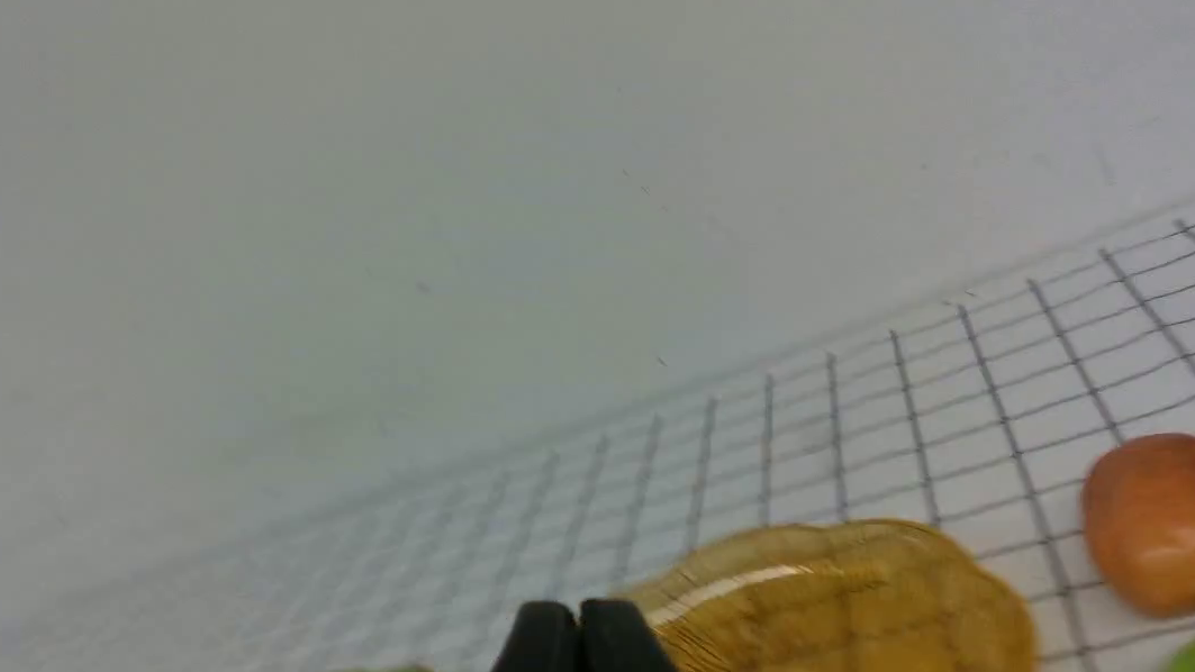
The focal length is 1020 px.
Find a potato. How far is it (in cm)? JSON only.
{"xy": [1160, 498], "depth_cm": 39.4}
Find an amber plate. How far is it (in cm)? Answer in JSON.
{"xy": [845, 638], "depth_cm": 44.8}
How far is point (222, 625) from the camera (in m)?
0.827
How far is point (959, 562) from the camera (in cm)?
46.1
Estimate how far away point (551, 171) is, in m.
0.727
